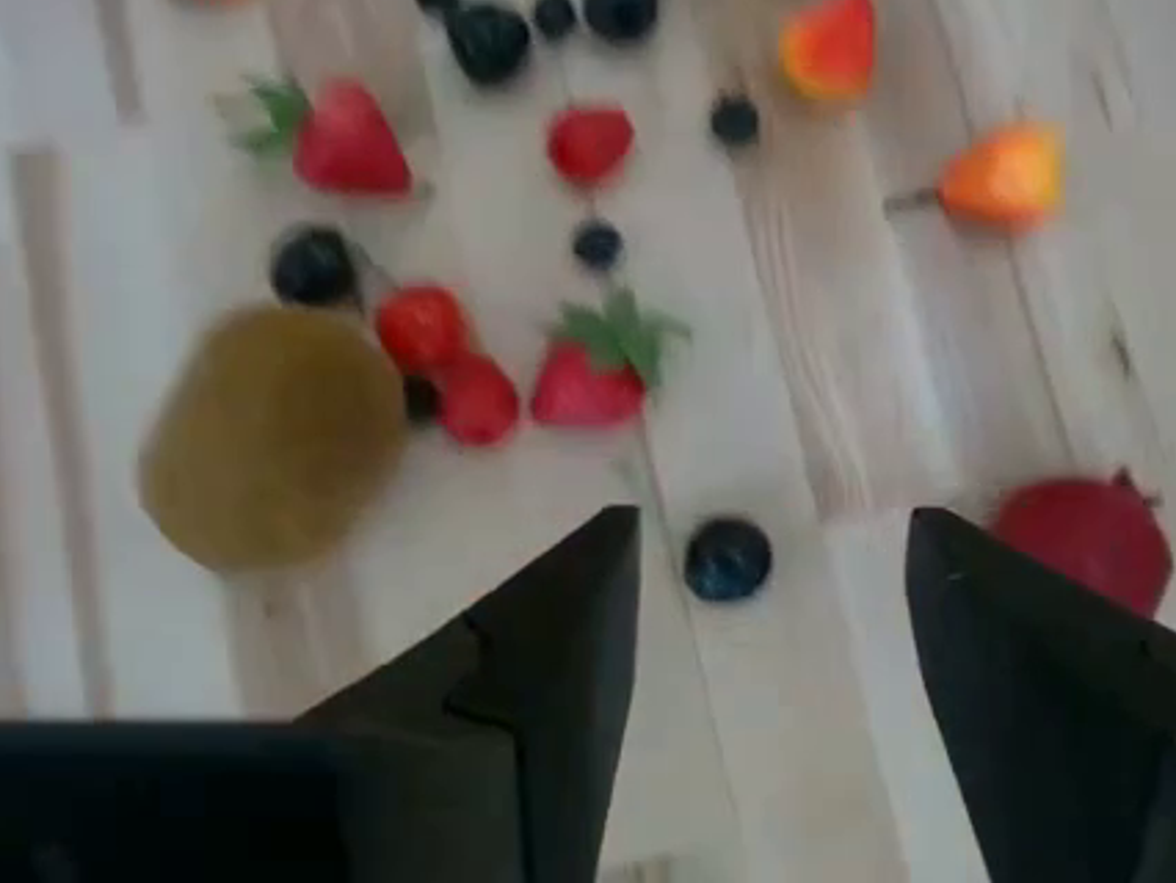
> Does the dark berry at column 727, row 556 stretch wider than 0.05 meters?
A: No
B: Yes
A
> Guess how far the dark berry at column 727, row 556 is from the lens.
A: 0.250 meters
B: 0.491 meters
A
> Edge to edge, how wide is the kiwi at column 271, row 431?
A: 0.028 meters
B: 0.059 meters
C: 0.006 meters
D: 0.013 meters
B
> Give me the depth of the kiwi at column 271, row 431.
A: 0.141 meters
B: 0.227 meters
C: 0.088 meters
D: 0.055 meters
B
